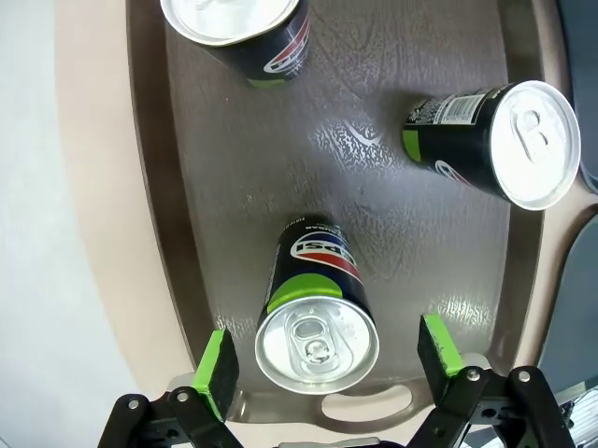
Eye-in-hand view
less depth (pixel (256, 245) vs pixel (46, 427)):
Pixel (256, 245).
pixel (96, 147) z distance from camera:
23.0 centimetres.
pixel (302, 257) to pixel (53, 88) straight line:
25.0 centimetres.
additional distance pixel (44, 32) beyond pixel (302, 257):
3.1 centimetres.
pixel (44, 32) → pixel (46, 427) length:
56.2 centimetres.
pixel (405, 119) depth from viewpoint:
21.7 centimetres.
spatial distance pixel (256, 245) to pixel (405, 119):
14.0 centimetres.
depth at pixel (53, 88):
21.4 centimetres.
